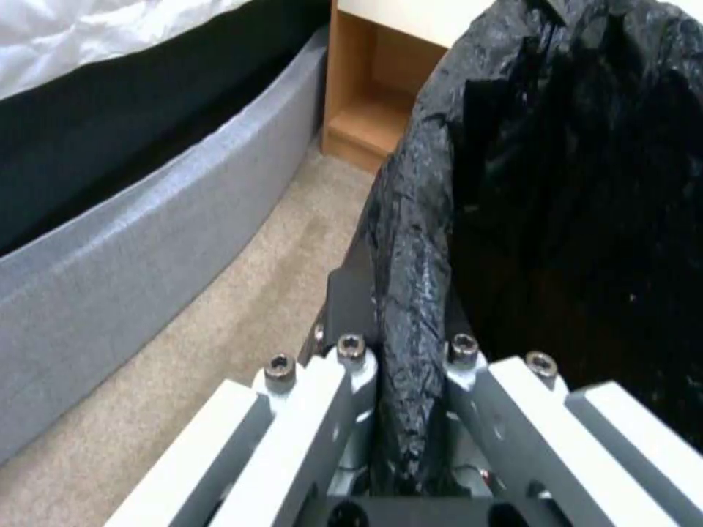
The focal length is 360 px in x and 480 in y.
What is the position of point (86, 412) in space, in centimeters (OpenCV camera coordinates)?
(-36.2, 15.5, 48.5)

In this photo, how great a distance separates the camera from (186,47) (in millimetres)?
502

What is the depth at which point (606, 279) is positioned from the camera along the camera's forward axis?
0.633 ft

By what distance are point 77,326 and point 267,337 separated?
0.26m

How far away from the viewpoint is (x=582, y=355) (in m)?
0.21

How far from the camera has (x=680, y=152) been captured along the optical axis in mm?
154

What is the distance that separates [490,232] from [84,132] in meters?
0.46

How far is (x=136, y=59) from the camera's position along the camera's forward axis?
43.9cm

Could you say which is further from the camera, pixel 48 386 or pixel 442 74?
pixel 48 386

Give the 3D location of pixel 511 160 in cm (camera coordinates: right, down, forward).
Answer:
(7.6, -3.6, 16.8)

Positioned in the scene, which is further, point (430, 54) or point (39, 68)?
point (430, 54)

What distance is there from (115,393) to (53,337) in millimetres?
113

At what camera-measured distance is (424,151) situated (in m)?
0.12

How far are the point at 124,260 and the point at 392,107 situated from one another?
2.462ft

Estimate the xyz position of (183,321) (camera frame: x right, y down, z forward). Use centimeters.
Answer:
(-27.8, 7.4, 59.1)

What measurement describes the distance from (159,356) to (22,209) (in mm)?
235

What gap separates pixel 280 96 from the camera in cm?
71.0

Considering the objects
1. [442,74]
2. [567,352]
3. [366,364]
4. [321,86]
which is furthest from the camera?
[321,86]

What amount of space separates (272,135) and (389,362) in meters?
0.64

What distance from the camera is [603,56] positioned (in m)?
0.15

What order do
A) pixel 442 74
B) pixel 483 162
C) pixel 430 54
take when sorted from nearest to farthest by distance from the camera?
pixel 442 74 < pixel 483 162 < pixel 430 54

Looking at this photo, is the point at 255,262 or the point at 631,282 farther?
the point at 255,262

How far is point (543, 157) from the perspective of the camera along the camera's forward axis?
17.3cm
